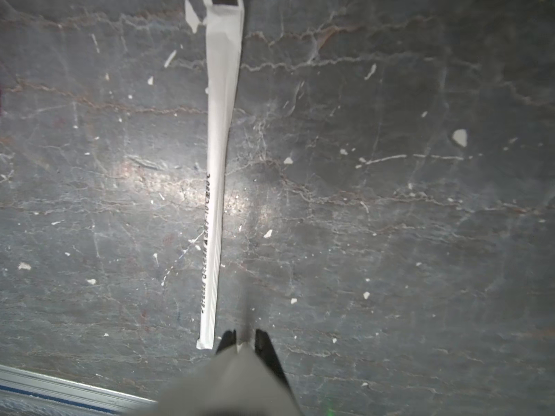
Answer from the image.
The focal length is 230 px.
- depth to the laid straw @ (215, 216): 13.0 centimeters.
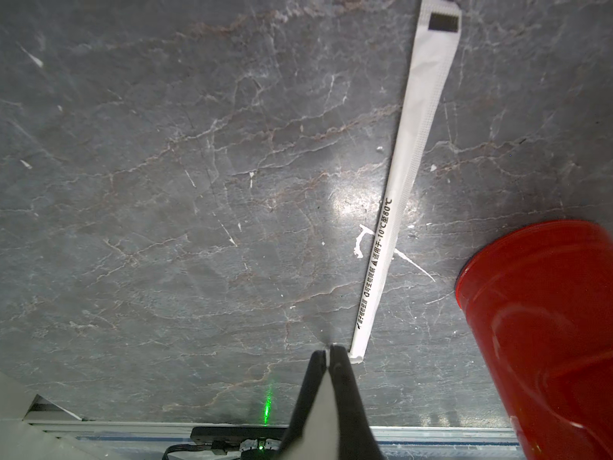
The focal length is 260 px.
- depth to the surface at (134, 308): 20.7 centimeters.
